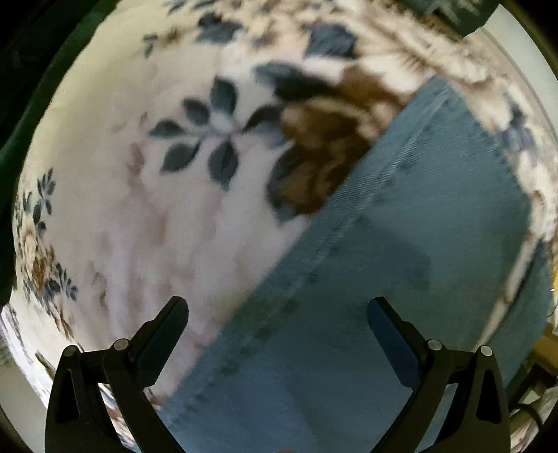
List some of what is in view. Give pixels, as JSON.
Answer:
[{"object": "jeans", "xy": [400, 261]}, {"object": "dark green blanket", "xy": [13, 122]}]

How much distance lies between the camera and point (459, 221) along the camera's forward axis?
75mm
